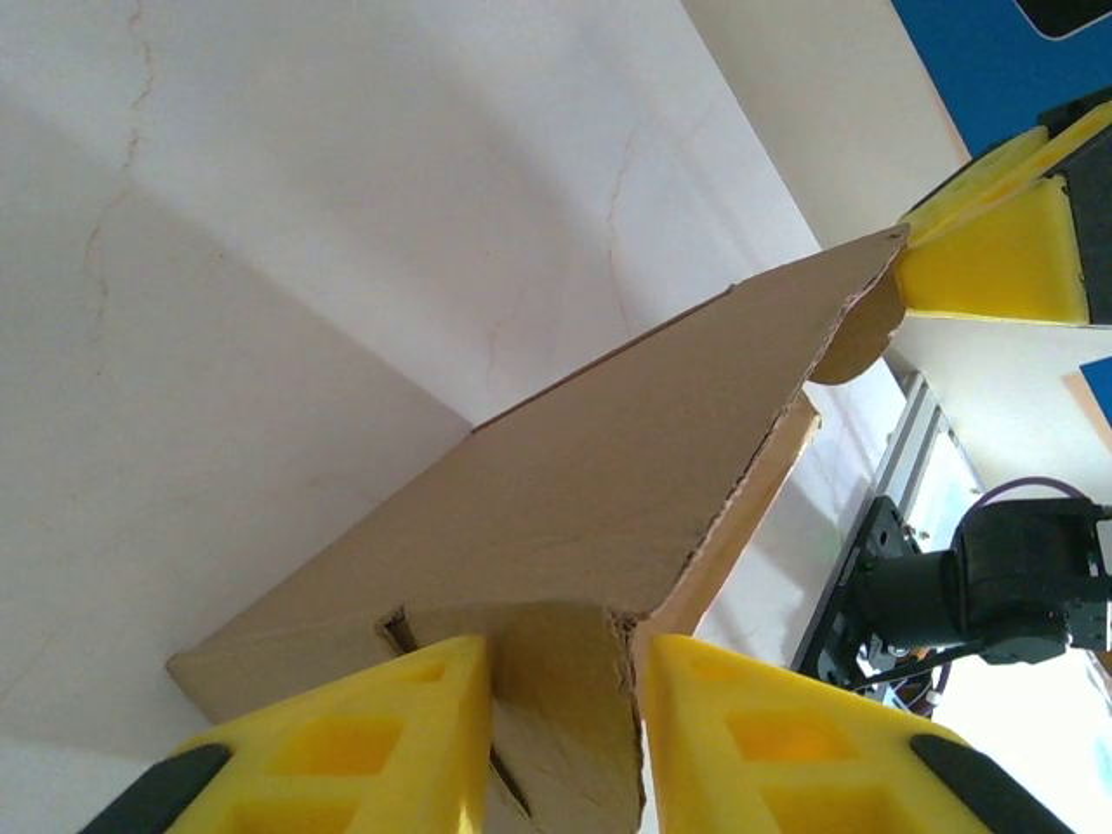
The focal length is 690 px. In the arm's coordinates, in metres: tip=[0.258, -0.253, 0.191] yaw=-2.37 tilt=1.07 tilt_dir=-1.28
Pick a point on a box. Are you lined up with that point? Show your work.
Box: at (584, 525)
Spot straight below the gripper: (218, 709)
Gap right in the image ≈ 0.003 m
Gap up in the image ≈ 0.021 m
Image right, in the arm's axes = (cos(yaw), sin(yaw)) = (cos(-2.37), sin(-2.37)) = (-0.717, -0.697)
Image up, in the arm's axes = (-sin(yaw), cos(yaw)) = (0.697, -0.717)
Move = gap right × image right + gap up × image up = 0.003 × (-0.717, -0.697) + 0.021 × (0.697, -0.717) = (0.012, -0.017) m
Target = tip + move = (0.258, -0.253) + (0.012, -0.017) = (0.270, -0.270) m
Length of the move = √(0.012² + (-0.017)²) = 0.021 m
Lined up (within 0.02 m)? 0.021 ≥ 0.02, so no
